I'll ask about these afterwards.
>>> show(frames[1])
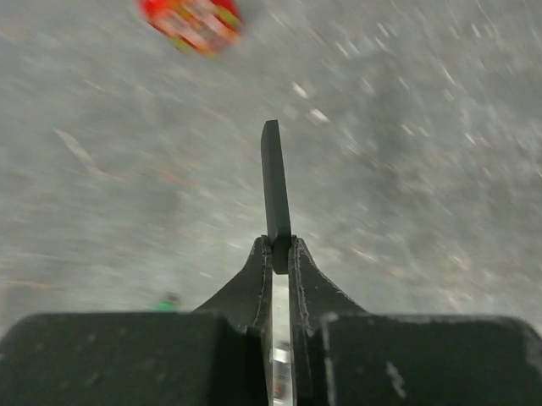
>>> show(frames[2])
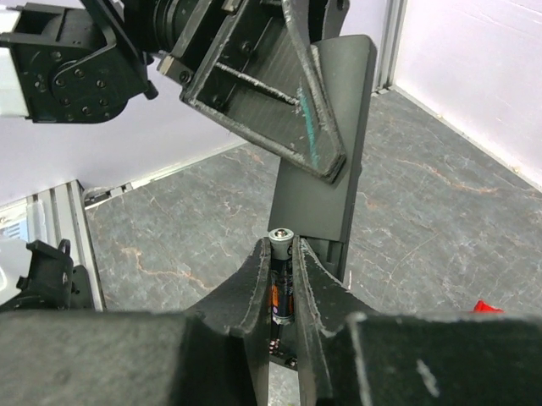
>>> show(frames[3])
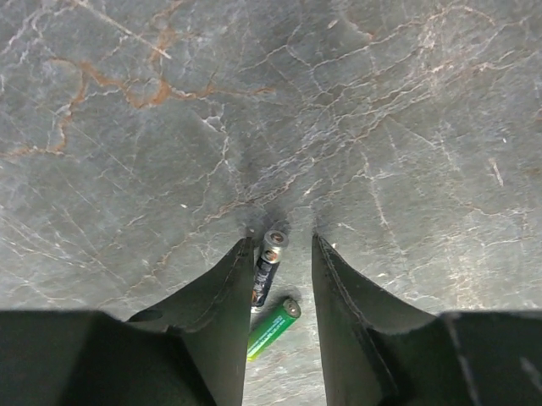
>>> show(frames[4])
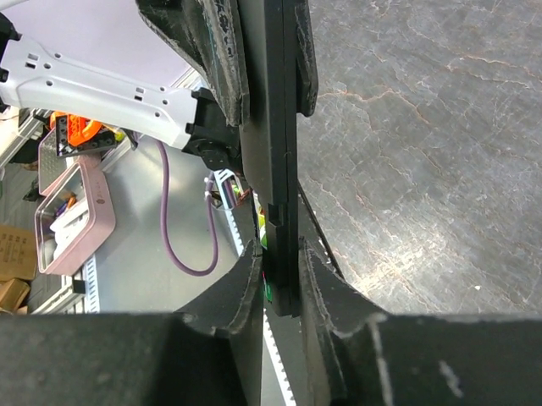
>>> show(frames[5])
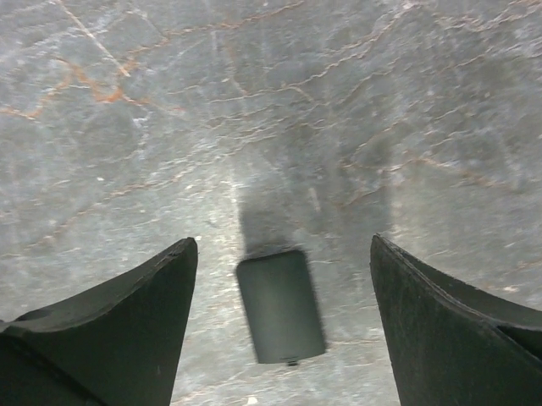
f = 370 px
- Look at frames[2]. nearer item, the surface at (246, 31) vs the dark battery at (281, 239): the dark battery at (281, 239)
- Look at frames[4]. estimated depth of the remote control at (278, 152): 0.109 meters
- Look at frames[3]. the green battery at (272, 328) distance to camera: 0.170 meters
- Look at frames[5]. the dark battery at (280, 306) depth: 0.192 meters
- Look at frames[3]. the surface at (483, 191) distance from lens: 0.129 meters
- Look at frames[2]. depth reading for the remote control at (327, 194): 0.156 meters
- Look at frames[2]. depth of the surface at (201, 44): 0.187 meters
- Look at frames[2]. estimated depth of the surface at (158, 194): 0.674 meters
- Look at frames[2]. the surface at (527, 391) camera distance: 0.029 meters
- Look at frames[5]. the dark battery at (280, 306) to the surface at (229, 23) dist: 0.146 meters
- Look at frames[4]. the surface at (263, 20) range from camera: 0.092 meters
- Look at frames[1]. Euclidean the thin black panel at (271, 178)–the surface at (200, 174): 0.173 meters
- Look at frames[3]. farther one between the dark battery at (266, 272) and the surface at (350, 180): the dark battery at (266, 272)
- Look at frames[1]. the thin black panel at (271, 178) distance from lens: 0.146 meters
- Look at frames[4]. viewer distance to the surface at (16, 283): 2.578 meters
